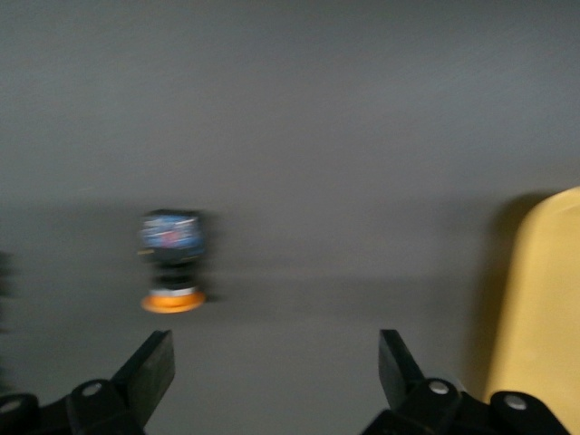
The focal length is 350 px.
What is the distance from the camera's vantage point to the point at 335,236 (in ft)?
0.970

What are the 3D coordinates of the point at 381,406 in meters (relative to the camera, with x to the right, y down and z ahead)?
(0.086, 0.181, 0.336)

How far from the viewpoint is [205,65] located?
263 mm

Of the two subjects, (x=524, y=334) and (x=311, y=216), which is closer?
(x=311, y=216)

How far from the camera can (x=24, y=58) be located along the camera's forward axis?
0.259 metres

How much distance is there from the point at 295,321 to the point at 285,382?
65 mm

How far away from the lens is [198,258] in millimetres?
298

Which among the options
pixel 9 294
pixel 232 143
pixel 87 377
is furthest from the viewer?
pixel 87 377

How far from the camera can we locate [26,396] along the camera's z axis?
0.101m

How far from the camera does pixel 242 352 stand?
12.57 inches

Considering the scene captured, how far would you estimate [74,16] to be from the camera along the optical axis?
254 millimetres

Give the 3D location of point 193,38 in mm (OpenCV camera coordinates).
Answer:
(-73, -134, 258)

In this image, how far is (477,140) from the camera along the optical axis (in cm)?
27.9

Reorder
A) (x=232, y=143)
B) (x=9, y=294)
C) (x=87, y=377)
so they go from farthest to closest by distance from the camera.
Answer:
(x=87, y=377) > (x=9, y=294) > (x=232, y=143)

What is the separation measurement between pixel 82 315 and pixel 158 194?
0.435 feet

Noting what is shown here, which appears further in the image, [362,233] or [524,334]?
[524,334]

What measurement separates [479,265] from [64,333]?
372mm

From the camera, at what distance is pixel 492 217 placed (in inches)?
11.57

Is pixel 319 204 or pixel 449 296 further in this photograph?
pixel 449 296

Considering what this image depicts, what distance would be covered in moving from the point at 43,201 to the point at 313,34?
252mm

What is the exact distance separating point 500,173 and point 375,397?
0.762 ft

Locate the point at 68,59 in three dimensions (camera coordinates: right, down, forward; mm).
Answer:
(-168, -119, 260)

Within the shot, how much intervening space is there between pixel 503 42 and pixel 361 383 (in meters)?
0.312
